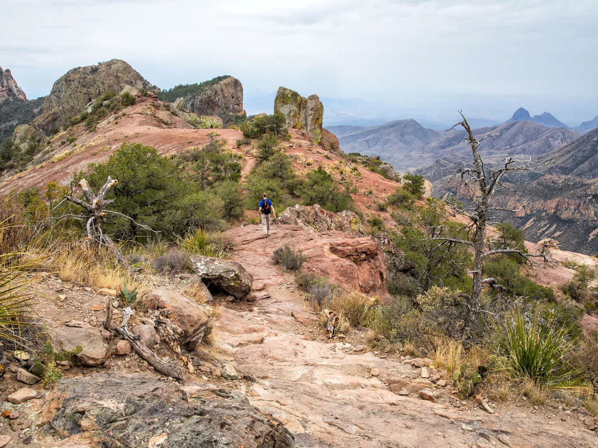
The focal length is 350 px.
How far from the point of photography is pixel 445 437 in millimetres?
3335

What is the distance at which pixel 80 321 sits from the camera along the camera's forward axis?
12.1 ft

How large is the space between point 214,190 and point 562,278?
2445 centimetres

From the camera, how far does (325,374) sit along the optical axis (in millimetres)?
4877

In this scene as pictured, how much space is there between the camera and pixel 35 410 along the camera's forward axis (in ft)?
7.69

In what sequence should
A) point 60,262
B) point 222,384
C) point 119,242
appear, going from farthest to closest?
point 119,242 → point 60,262 → point 222,384

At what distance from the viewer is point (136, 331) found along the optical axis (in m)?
3.76

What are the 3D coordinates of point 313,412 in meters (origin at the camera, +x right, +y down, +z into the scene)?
(0.15, 1.95, 3.59)

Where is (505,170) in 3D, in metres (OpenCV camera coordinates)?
(3.42, -0.89, 5.77)

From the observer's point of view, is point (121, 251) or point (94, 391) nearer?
point (94, 391)

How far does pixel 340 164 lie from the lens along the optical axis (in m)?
30.9

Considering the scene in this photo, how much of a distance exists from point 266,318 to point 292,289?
1.81m

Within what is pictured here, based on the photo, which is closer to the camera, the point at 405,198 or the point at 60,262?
the point at 60,262

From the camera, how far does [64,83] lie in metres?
61.3

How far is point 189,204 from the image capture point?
12088 millimetres

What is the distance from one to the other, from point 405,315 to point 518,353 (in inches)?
86.8

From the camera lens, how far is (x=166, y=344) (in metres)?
3.98

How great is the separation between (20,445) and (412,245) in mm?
14534

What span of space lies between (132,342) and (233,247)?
8.36 m

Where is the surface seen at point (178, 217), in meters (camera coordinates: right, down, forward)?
(-4.09, -0.21, 11.72)

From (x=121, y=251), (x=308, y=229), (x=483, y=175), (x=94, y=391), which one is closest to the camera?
(x=94, y=391)

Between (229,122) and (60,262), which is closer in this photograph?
(60,262)

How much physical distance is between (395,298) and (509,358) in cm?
407
